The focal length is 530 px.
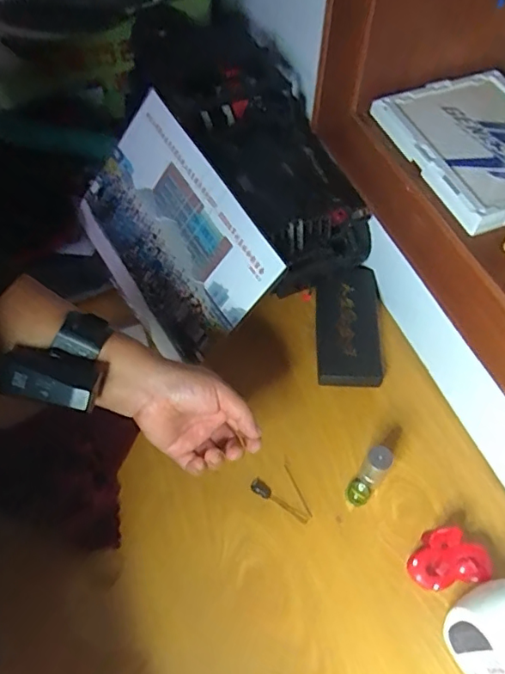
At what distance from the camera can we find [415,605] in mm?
516

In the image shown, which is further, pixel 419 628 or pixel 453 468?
pixel 453 468

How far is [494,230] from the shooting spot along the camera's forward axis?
47.9cm

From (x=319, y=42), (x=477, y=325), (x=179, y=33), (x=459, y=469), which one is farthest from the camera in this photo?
(x=179, y=33)

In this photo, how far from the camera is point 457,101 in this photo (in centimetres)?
56.0

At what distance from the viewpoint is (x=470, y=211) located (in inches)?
19.00

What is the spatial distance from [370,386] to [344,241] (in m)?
0.177

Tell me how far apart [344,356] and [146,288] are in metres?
0.262

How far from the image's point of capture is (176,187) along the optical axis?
2.064ft

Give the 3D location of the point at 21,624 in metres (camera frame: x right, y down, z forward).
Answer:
(-0.218, 0.271, 0.498)

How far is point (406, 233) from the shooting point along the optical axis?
57.0 cm

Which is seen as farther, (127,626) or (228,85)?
(228,85)

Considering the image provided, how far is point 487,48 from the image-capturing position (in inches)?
24.01

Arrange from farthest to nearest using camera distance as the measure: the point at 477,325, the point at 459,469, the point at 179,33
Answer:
the point at 179,33 > the point at 459,469 > the point at 477,325

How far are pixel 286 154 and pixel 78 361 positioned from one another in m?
0.382

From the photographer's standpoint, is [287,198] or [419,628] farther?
[287,198]

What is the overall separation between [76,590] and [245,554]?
0.170m

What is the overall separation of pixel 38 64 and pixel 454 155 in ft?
1.906

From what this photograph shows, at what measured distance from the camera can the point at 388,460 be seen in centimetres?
52.6

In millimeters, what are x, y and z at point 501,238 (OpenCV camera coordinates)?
(224, -89, 475)

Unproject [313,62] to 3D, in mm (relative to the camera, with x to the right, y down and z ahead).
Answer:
(80, -361, 694)

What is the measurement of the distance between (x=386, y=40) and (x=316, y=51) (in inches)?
6.93

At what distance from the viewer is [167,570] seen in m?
0.541
